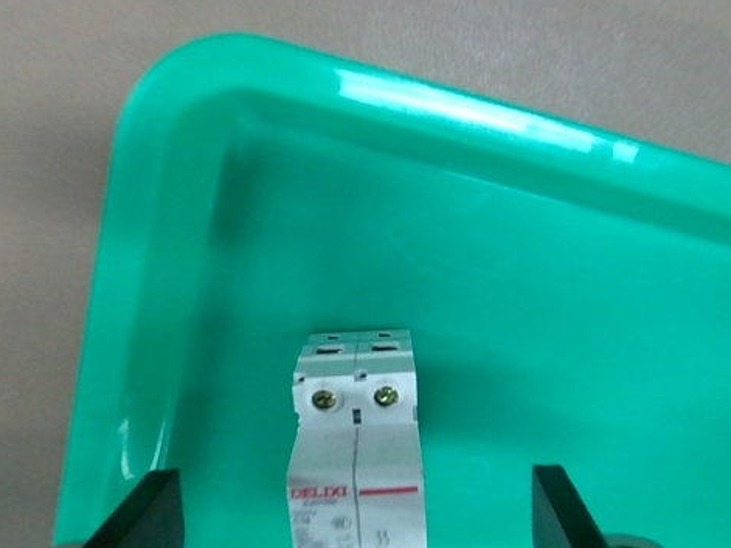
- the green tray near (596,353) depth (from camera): 212 mm
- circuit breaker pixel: (357,485)
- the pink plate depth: not visible
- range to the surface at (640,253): 203 mm
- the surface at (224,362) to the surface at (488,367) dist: 94 mm
